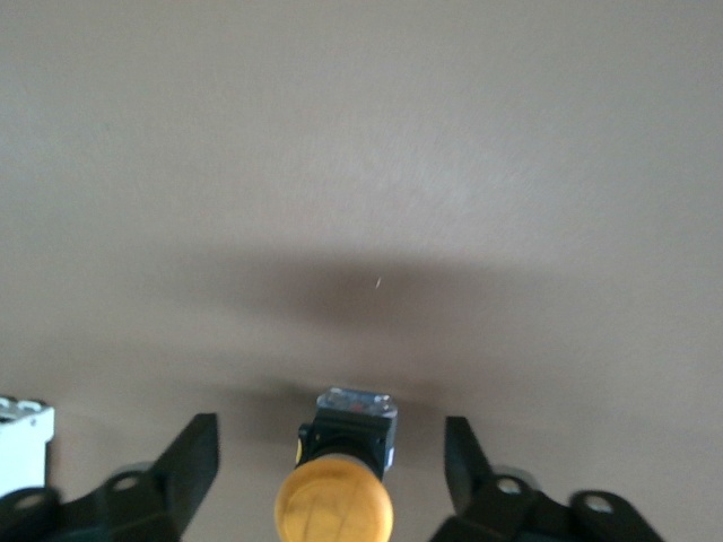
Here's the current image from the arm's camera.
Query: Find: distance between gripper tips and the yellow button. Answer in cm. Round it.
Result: Roughly 3 centimetres
